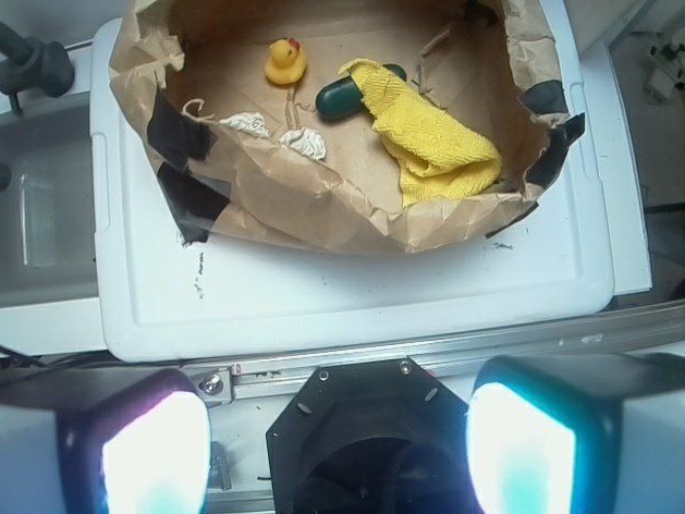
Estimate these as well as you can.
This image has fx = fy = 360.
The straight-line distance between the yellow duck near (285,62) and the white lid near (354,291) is 182 millimeters.
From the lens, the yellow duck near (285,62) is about 265 millimeters away.
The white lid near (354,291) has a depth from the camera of 286 millimeters.
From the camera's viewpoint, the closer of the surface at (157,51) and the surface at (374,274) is the surface at (157,51).
